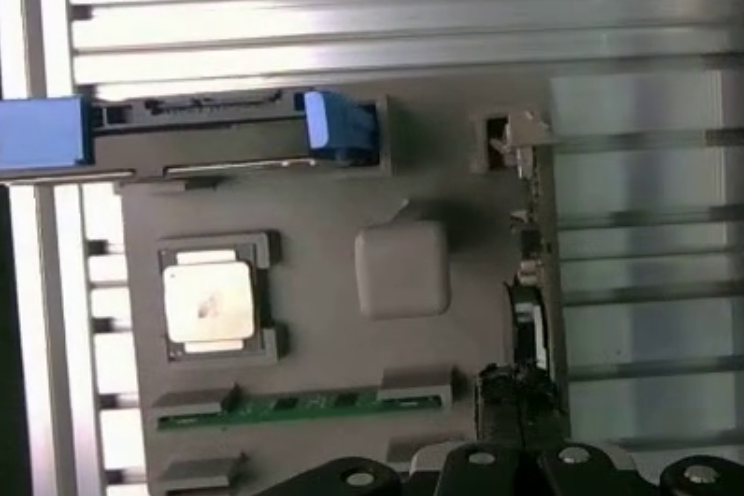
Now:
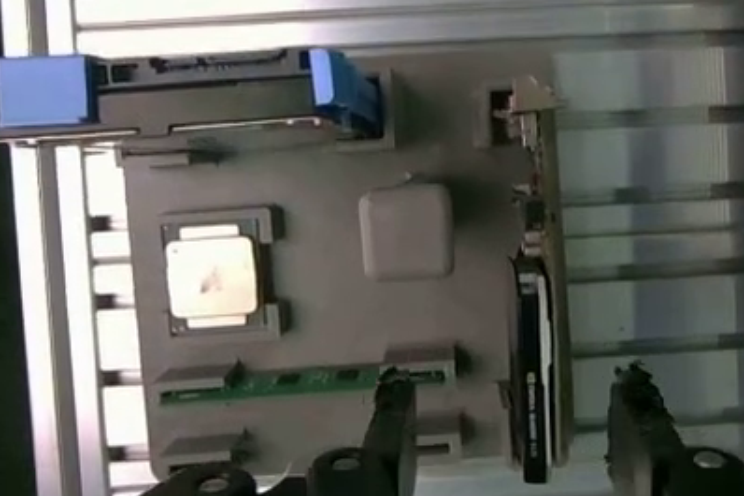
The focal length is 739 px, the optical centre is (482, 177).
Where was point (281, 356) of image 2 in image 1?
[278, 381]
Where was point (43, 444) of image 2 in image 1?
[41, 465]
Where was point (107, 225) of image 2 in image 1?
[104, 249]
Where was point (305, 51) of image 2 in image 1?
[300, 92]
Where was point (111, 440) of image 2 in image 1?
[108, 463]
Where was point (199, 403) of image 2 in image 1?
[196, 427]
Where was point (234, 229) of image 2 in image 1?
[231, 254]
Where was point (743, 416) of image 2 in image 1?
[740, 438]
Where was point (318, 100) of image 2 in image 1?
[313, 143]
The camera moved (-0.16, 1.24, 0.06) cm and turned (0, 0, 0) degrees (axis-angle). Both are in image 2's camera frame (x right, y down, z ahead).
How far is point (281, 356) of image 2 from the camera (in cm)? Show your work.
Same point in image 1: (278, 381)
Lens distortion: small
Without the rotation = (278, 381) rotated by (0, 0, 0) degrees = (278, 381)
Disparity in y = 381 - 356 = 25 px
Pixels from centre = 381 - 177 = 204 px
Depth = (focal length * move down - pixels from centre * move ahead) / disparity = (739 * 1.24 - 204 * 0.06) / 25 = (916.36 - 12.24) / 25 = 904.12 / 25 = 36.2 cm
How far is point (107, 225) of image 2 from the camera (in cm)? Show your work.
Same point in image 1: (104, 249)
Lens distortion: small
Without the rotation = (104, 249) rotated by (0, 0, 0) degrees = (104, 249)
Disparity in y = 249 - 225 = 24 px
Pixels from centre = 249 - 177 = 72 px
Depth = (focal length * move down - pixels from centre * move ahead) / disparity = (739 * 1.24 - 72 * 0.06) / 24 = (916.36 - 4.32) / 24 = 912.04 / 24 = 38.0 cm
